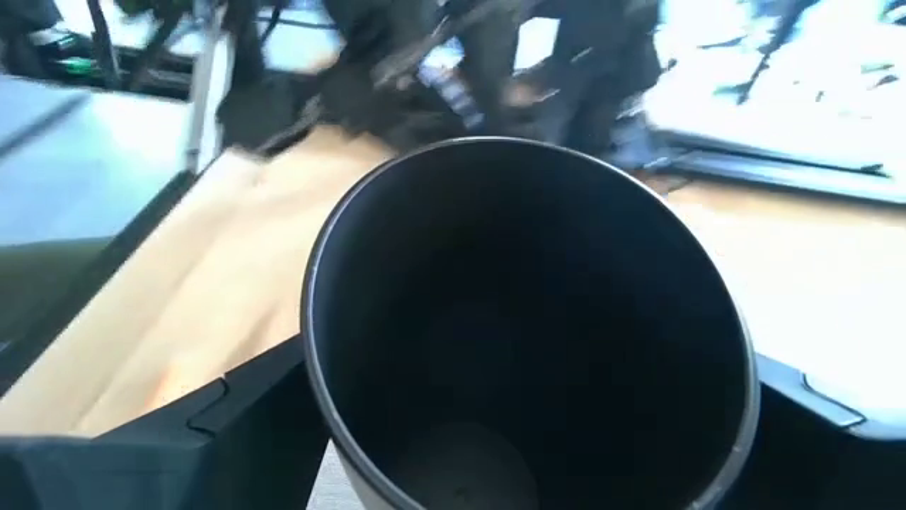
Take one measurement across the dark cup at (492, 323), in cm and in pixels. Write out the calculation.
True span ~ 7.2 cm
Edge pixels: (302, 323), (742, 323)
Apparent span = 742 - 302 = 440 px
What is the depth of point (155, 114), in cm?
47.0
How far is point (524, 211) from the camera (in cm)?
10.8
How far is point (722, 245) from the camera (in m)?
0.398
